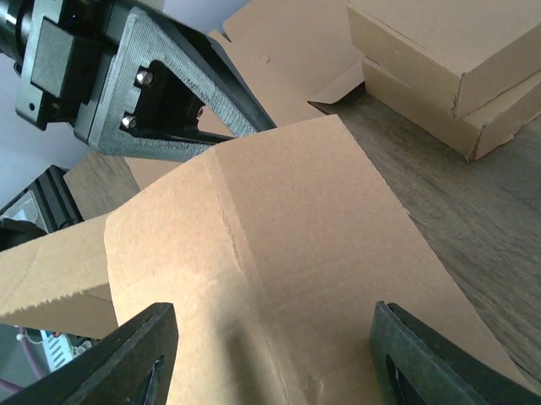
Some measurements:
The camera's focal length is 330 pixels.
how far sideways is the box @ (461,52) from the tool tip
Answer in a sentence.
The lateral shift required before the jaws line up with the box @ (461,52) is 17.8cm to the right.

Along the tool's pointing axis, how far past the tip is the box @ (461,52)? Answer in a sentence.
Measured along the approach axis, the fingertips are short of the box @ (461,52) by 27.2cm.

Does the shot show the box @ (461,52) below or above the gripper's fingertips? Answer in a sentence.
The box @ (461,52) appears above the gripper's fingertips in the shot.

